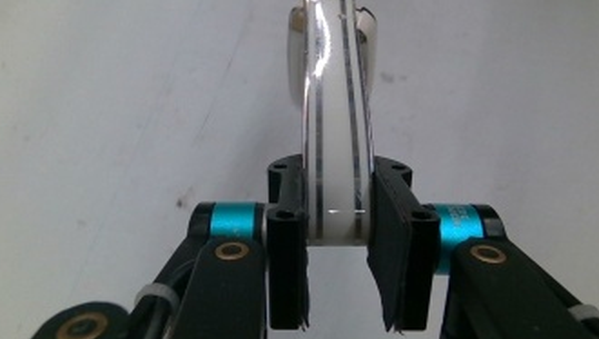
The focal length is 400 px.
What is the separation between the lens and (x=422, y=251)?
0.070m

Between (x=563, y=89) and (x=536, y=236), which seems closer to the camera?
(x=536, y=236)

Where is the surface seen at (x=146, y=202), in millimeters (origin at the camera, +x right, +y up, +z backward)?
(-88, -19, -226)

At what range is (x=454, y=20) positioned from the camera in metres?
0.261

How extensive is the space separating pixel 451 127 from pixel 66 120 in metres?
0.238

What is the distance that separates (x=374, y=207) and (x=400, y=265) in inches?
0.65

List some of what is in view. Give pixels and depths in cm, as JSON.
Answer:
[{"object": "strap", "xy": [334, 124], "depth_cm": 9.0}]

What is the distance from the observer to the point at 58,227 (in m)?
0.222

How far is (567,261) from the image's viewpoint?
0.205 m

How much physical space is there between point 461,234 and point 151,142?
0.678ft

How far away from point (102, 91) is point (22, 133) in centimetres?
5.5

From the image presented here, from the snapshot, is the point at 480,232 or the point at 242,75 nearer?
the point at 480,232

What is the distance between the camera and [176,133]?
0.240 m

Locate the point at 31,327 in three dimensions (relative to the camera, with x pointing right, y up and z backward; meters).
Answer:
(-0.140, -0.083, -0.204)

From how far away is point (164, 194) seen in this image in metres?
0.227

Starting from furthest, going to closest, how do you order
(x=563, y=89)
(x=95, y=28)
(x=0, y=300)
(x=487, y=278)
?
(x=95, y=28) > (x=563, y=89) > (x=0, y=300) > (x=487, y=278)

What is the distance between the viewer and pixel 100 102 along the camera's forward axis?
0.250 metres

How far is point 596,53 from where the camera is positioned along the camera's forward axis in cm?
24.9
